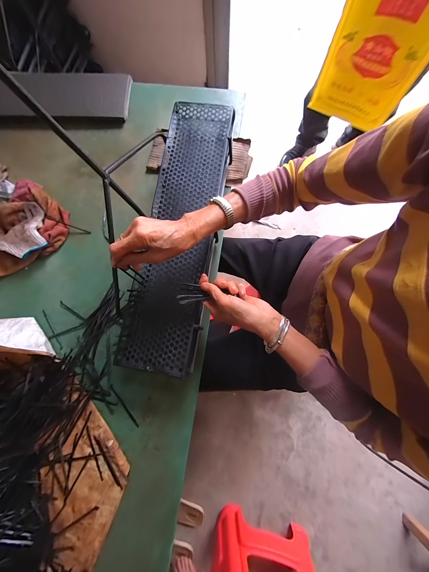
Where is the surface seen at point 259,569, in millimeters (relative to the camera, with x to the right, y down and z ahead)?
(197, 1232, 893)

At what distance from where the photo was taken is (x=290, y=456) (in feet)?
3.100

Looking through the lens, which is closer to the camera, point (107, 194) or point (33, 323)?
point (107, 194)

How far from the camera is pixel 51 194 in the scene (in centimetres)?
57.6

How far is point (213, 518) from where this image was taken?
36.28 inches

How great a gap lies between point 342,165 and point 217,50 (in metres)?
1.664

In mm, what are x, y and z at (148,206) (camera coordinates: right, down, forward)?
(-188, -226, 585)

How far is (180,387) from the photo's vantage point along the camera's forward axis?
1.584 ft

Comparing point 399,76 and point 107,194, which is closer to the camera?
point 107,194

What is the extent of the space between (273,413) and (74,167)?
1232mm

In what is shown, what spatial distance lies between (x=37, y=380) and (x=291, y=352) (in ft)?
1.808

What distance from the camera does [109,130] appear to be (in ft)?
1.985

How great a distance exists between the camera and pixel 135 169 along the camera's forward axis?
1.816 ft

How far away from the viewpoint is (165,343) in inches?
15.70

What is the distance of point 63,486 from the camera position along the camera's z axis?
0.426m

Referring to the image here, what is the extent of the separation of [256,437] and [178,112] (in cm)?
127.4

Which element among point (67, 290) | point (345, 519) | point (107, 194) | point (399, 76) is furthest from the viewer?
point (345, 519)

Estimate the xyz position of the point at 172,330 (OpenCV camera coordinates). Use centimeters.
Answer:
(-8.2, 8.8, 40.1)

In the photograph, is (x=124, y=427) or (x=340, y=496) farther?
(x=340, y=496)

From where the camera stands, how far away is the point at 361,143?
10.09 inches

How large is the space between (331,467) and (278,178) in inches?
48.85

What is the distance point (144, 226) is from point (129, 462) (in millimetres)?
489

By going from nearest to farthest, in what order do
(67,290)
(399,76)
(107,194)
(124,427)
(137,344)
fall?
(107,194)
(137,344)
(124,427)
(67,290)
(399,76)
